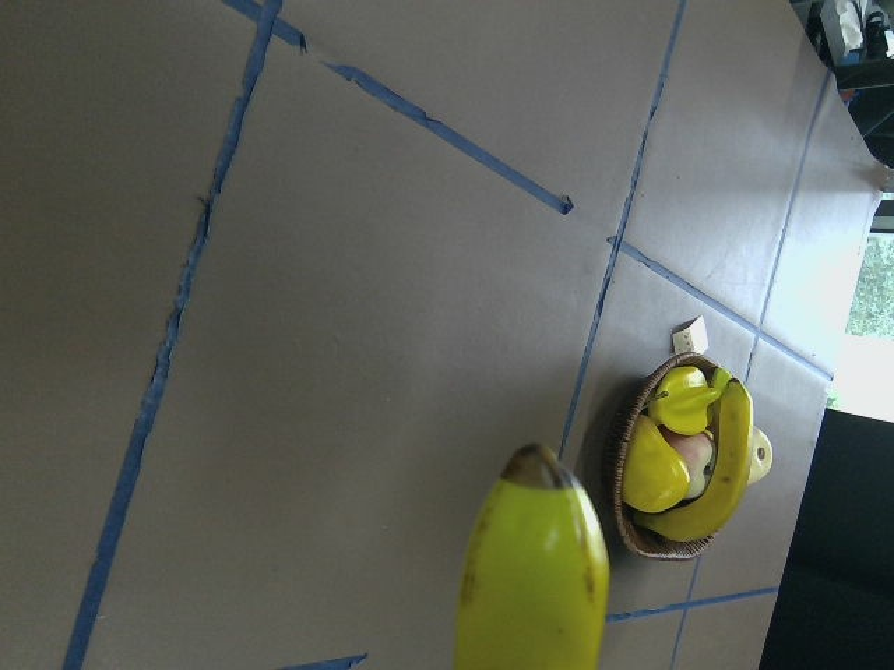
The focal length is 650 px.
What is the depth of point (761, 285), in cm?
89.9
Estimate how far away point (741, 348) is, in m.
0.884
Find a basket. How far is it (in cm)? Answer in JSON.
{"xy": [640, 540], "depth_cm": 68.7}
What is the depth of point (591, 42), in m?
0.561
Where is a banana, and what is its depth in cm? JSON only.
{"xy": [535, 578], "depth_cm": 13.5}
